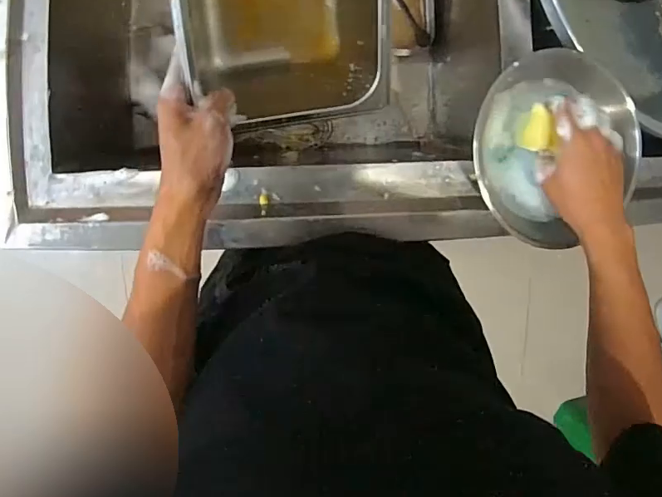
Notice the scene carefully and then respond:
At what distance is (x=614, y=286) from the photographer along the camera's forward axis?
1.296 feet

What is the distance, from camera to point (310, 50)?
471mm

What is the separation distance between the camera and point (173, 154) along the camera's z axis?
375mm

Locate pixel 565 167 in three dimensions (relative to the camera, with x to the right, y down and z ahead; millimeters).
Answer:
(213, -68, 425)

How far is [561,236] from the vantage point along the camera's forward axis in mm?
480

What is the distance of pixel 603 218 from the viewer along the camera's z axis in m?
0.41

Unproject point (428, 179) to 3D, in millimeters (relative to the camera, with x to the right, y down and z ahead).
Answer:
(103, -72, 531)

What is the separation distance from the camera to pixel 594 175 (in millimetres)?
415

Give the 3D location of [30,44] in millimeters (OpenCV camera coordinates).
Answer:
(-335, -214, 459)

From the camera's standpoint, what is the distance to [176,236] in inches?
15.09

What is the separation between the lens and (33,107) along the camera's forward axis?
47.8 cm

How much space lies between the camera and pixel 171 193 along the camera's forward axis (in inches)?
14.81
